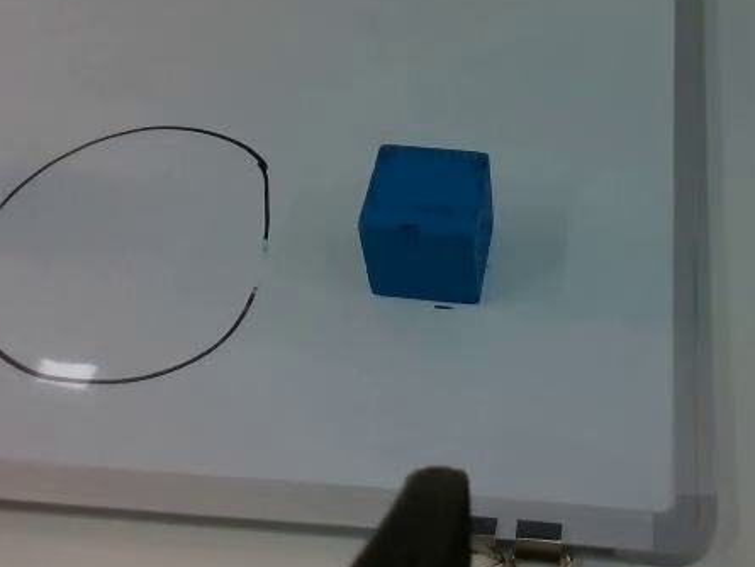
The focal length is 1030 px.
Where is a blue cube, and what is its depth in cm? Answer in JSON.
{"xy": [426, 224], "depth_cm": 42.7}
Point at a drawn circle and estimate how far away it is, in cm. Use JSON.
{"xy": [128, 252], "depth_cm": 49.1}
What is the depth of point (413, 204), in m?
0.43
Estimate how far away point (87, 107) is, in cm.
55.7
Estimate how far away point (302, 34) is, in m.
0.59
